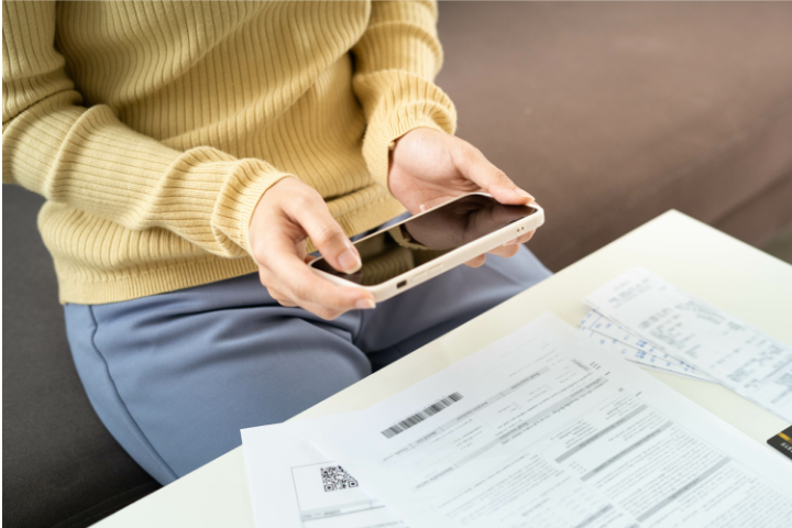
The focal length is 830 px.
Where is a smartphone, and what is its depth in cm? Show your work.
Location: (433, 243)
Edges: (330, 281), (537, 206)
Apparent size = √((537 − 330)² + (281 − 206)²) = 220 px
Real size ≈ 14.5 cm
Depth = focal length × real size / apparent size = 830 × 14.5 / 220 = 54.7 cm
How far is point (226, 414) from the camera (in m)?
0.632
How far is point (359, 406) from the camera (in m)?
0.550
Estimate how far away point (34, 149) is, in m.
0.646
